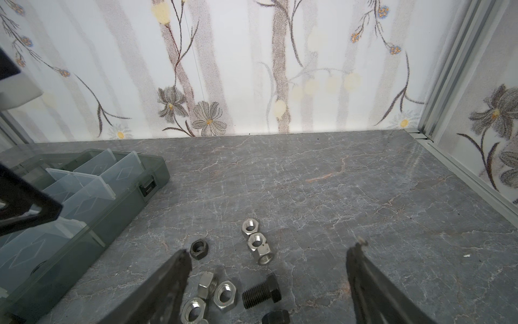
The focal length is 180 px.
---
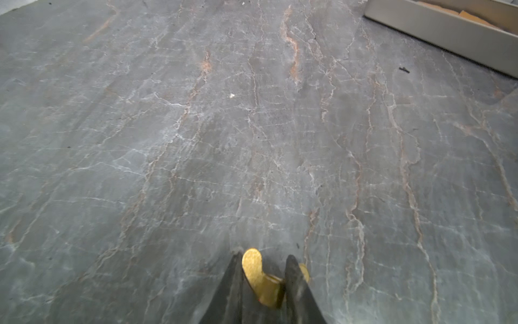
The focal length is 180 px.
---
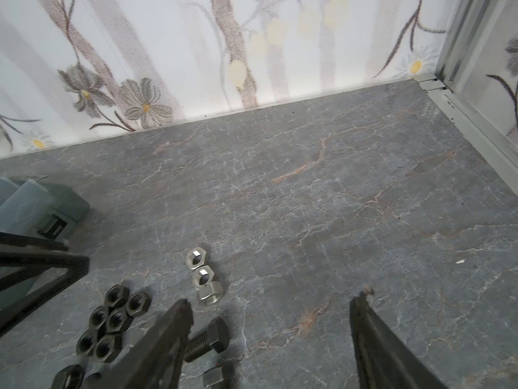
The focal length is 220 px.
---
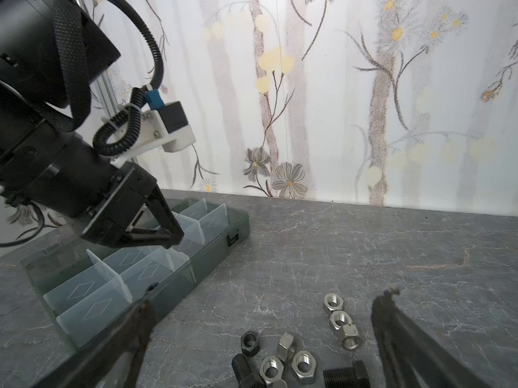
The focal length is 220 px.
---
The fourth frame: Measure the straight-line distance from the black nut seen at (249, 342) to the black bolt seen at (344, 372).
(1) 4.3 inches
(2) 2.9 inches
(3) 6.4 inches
1
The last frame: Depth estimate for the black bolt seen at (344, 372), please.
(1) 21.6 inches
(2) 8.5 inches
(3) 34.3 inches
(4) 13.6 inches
2
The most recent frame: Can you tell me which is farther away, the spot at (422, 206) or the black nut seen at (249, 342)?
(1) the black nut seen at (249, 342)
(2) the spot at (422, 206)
2
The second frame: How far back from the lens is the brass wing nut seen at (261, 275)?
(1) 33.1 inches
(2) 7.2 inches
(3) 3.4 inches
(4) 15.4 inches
3
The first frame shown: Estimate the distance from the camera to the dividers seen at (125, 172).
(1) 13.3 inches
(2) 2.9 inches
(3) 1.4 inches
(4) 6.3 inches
1
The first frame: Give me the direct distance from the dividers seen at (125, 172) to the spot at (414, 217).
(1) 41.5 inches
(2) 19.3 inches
2
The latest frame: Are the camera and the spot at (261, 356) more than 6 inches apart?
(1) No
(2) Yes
2
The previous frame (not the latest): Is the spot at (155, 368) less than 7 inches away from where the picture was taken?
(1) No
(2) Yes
2
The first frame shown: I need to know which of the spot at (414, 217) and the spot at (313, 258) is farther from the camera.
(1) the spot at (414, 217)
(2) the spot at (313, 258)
1
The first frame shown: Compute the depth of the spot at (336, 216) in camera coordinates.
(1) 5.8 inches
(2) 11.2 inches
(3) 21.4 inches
2
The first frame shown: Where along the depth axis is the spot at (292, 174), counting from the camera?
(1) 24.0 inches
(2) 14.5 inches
2
